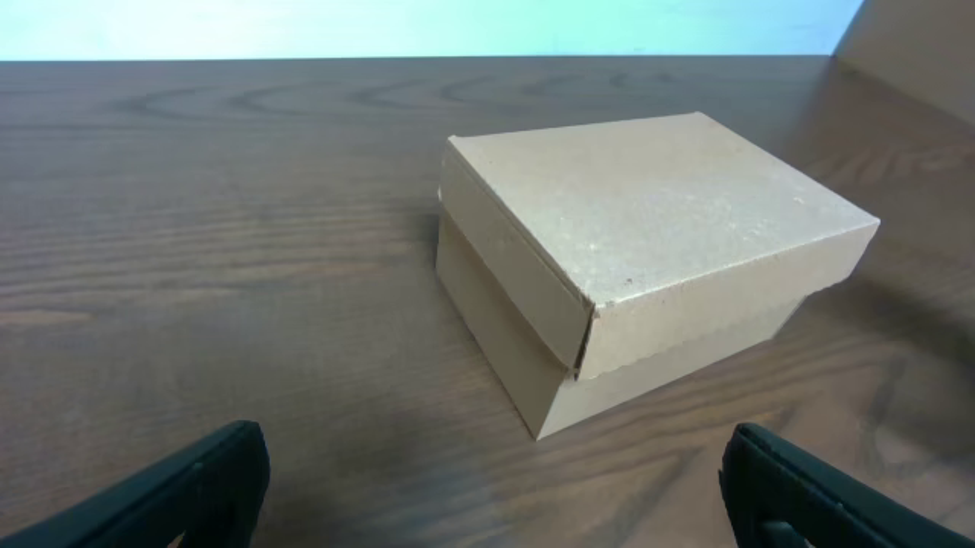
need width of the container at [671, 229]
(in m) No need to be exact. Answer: 0.21 meters or so.
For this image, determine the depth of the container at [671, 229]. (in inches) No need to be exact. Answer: Maybe 9 inches.
